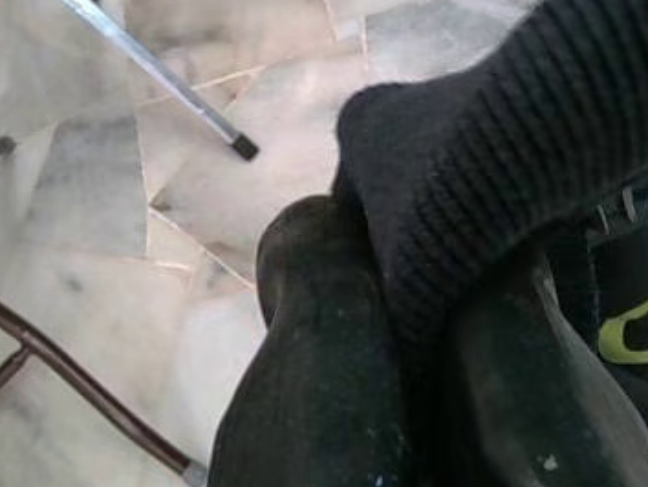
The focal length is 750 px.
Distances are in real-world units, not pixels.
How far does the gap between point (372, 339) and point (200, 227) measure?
905mm

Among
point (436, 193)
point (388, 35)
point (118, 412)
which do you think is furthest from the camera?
point (388, 35)

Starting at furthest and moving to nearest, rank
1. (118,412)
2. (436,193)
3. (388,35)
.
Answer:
(388,35) > (118,412) > (436,193)

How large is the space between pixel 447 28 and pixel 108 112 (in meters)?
0.51

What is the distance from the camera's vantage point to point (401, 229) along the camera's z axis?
63mm

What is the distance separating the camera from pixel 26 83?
117.6 centimetres

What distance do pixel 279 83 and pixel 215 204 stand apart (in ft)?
0.60

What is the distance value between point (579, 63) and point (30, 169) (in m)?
1.14

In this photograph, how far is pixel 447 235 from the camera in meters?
0.06

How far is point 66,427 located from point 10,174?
0.41m

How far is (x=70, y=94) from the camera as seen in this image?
1128 mm

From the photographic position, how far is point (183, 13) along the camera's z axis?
109.8 centimetres

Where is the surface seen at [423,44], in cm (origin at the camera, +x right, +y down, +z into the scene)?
(12.5, -24.9, 91.6)

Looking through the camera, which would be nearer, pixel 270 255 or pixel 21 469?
pixel 270 255

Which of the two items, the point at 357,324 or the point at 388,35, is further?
the point at 388,35

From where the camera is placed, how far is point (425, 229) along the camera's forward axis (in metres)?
0.06

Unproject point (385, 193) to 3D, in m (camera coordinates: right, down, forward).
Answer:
(0.006, -0.005, 0.068)

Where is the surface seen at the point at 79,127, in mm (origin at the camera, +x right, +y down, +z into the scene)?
(-361, -172, 1097)

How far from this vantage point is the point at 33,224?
1.06 meters

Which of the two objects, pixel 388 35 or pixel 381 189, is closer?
pixel 381 189

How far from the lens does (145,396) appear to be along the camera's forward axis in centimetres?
89.8

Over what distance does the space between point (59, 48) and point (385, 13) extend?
54.8cm

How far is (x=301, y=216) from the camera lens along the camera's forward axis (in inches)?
3.23
